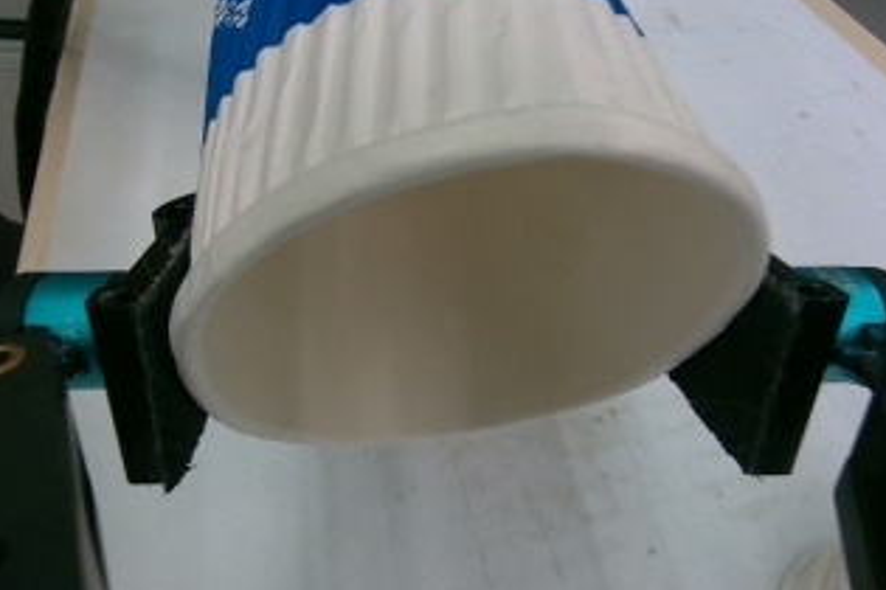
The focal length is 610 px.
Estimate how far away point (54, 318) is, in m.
0.083
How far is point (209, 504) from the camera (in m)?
0.191
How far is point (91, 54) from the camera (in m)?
0.323
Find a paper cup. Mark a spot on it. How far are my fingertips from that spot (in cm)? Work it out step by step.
Where the fingertips would meet: at (435, 296), depth ≈ 11.2 cm
Paper cup: at (521, 155), depth ≈ 5.9 cm
Ahead = object depth − fingertip depth = 5.9 − 11.2 = -5.3 cm
Right of the fingertips ≈ 0.4 cm
Down from the fingertips ≈ -1.7 cm
Straight-line distance = √(ahead² + right² + down²) = √((-5.3)² + 0.4² + (-1.7)²) = 5.6 cm
